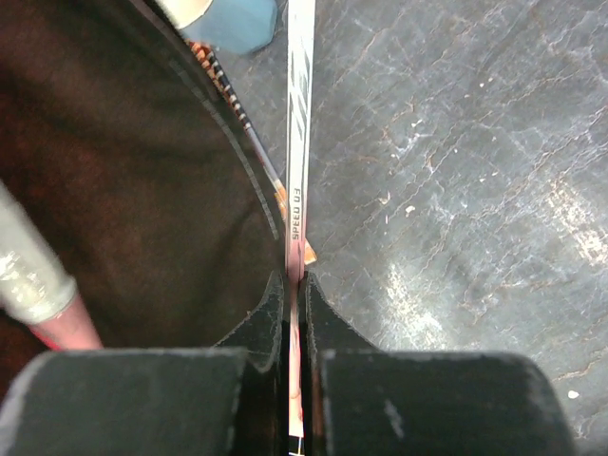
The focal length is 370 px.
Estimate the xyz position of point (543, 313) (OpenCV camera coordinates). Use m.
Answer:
(0.201, 0.070, 0.306)

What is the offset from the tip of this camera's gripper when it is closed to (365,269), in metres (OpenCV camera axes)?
(0.063, 0.019, 0.214)

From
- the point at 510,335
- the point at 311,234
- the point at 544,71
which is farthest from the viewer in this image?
the point at 311,234

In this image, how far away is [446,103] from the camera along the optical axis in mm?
315

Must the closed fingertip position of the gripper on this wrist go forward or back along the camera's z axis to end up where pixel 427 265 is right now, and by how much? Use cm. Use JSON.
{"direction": "forward", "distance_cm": 19.0}

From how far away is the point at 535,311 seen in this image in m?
0.308

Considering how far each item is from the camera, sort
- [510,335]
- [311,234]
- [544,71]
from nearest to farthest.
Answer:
[544,71] < [510,335] < [311,234]

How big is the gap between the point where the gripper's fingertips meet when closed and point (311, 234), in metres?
0.233

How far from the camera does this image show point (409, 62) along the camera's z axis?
1.055ft

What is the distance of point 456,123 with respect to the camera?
1.029 ft

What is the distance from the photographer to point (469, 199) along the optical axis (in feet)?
1.041

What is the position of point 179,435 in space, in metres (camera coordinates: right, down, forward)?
(-0.010, 0.017, 0.030)

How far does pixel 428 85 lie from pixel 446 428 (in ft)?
1.099

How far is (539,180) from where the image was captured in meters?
0.295

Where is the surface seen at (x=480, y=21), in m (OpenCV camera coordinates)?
(0.144, -0.168, 0.296)

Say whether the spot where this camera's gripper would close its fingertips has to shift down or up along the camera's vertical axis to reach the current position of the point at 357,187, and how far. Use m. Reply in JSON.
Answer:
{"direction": "up", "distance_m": 0.060}

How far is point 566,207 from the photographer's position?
0.951ft

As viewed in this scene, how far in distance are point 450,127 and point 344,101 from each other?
0.326 feet

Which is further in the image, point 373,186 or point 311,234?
point 311,234

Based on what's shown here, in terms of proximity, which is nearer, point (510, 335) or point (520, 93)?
point (520, 93)

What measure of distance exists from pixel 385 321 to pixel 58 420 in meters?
0.355

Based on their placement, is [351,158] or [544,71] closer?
[544,71]

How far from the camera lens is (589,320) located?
0.294 m

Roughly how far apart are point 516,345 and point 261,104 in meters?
0.329

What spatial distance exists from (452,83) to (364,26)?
3.76 inches

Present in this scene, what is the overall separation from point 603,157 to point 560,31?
0.100m

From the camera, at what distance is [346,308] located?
1.235ft
